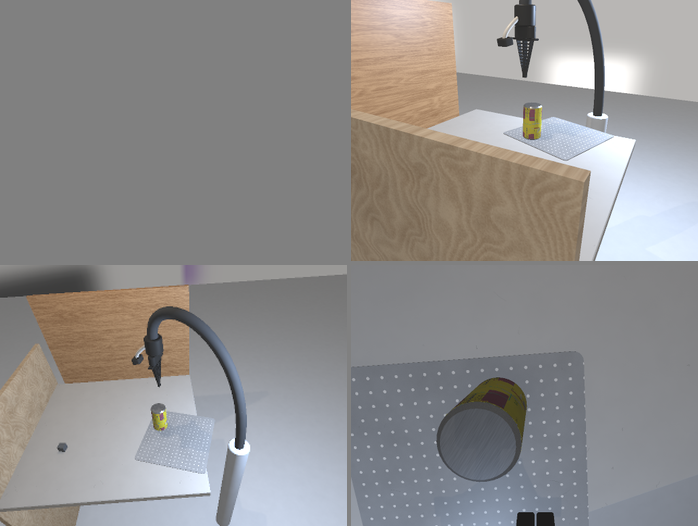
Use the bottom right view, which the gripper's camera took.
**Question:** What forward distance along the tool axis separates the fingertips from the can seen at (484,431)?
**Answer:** About 8.8 centimeters along the axis.

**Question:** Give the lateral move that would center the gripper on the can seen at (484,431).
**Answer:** 3.8 centimeters to the left.

